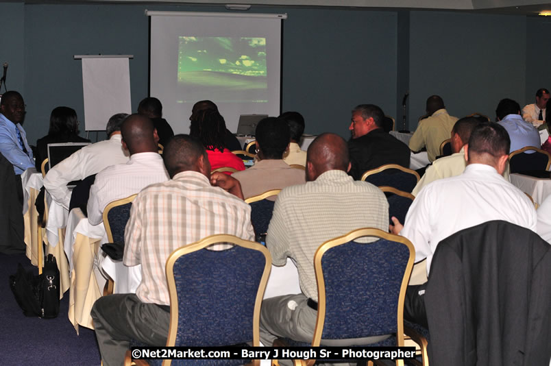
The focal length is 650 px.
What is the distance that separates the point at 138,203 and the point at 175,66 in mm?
8615

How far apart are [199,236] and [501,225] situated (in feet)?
3.75

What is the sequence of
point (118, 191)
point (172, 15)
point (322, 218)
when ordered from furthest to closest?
point (172, 15)
point (118, 191)
point (322, 218)

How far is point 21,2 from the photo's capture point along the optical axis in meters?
10.1

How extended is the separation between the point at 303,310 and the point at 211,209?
0.59 meters

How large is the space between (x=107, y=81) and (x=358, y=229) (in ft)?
29.2

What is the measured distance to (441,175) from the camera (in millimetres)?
4242

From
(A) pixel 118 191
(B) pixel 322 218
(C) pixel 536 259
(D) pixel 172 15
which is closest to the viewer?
(C) pixel 536 259

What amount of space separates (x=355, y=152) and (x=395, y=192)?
174 centimetres

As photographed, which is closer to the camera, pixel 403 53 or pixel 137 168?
pixel 137 168

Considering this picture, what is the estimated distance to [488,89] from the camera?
11953 mm

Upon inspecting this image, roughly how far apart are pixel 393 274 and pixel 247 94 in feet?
29.0

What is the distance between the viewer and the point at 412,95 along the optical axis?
457 inches

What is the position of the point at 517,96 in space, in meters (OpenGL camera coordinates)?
(4.50, 1.61, -12.04)

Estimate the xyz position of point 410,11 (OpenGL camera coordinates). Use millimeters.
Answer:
(2385, 3028, -11469)

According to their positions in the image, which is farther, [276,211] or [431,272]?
[276,211]

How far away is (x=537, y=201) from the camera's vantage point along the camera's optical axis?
5.49m

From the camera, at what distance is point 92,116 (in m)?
10.5

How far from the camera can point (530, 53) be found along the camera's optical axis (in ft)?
41.4

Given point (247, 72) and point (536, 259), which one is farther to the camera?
point (247, 72)

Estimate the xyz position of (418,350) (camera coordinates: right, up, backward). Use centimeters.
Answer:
(65, -76, -295)

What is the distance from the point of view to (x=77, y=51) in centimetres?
1066

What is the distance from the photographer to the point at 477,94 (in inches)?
469
